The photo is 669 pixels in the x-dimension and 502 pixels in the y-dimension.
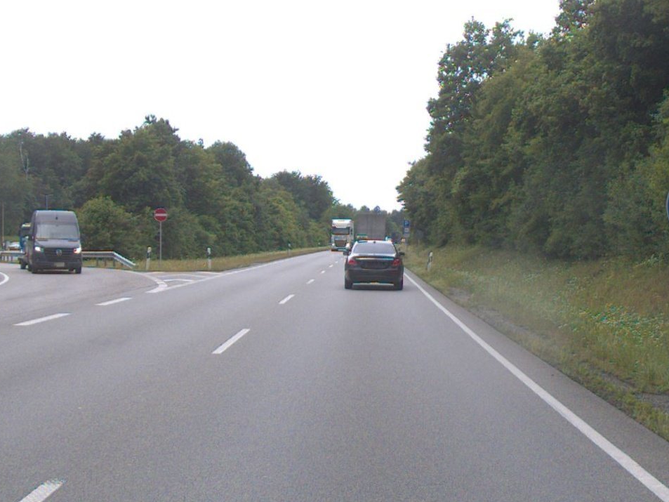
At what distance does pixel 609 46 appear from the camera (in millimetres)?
34561

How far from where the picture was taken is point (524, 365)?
13342 mm

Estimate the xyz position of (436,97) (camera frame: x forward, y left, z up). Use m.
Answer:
(65.73, -5.94, 8.51)

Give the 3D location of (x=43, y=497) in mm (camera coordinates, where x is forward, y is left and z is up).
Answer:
(6585, 1664, -1342)

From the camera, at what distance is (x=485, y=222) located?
202ft

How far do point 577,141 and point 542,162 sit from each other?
17.5 feet

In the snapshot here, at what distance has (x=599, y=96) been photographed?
32844 millimetres

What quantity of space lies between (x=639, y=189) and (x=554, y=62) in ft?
45.5

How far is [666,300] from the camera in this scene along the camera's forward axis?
22.3 metres

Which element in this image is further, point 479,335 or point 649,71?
point 649,71

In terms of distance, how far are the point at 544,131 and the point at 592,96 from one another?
8.16m

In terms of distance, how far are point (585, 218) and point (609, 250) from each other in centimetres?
272

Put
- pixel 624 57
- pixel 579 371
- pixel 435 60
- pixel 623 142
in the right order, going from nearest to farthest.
pixel 579 371 → pixel 623 142 → pixel 624 57 → pixel 435 60

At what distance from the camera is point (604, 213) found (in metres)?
31.4

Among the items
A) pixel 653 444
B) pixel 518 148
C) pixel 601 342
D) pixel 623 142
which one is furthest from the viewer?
pixel 518 148

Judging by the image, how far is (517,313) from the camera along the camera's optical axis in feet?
73.9

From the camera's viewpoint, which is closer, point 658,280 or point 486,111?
point 658,280

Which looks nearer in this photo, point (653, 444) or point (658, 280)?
point (653, 444)

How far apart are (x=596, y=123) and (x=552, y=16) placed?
21.1 m

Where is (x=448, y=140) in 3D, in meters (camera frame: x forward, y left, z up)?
(64.77, -6.57, 6.08)

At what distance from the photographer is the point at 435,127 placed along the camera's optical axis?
66013mm

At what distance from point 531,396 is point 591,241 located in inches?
999

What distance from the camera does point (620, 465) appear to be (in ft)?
24.5
